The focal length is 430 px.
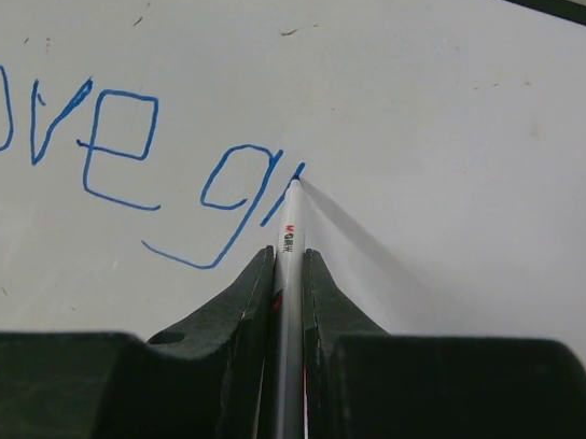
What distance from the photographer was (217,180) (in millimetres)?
204

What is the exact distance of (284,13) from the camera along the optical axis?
162mm

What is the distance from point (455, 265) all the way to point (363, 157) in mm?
68

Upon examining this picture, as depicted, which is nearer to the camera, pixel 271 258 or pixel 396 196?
pixel 271 258

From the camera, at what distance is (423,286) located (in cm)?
20.6

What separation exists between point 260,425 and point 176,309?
16.5 cm

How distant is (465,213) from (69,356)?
177 millimetres

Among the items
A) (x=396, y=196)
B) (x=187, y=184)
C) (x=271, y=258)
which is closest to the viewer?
(x=271, y=258)

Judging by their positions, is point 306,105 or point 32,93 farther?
point 32,93

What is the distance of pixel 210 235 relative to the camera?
0.722ft

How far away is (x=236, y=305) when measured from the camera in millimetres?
96

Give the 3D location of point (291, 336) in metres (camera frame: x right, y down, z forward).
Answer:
(0.000, 0.030, 0.110)

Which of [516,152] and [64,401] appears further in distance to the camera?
[516,152]

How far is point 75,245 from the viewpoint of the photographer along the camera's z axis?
0.798 ft

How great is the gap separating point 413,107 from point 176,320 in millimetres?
179

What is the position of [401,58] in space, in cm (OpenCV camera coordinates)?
(4.2, -6.3, 16.1)

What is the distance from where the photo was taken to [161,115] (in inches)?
7.64

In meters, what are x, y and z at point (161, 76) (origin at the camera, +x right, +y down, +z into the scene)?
(-0.058, -0.063, 0.185)

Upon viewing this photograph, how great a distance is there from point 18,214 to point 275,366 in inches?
8.18

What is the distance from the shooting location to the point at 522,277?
0.628ft

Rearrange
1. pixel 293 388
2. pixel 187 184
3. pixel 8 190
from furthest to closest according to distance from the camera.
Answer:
pixel 8 190
pixel 187 184
pixel 293 388

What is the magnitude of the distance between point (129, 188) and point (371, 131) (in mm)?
125

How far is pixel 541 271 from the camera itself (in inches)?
7.41
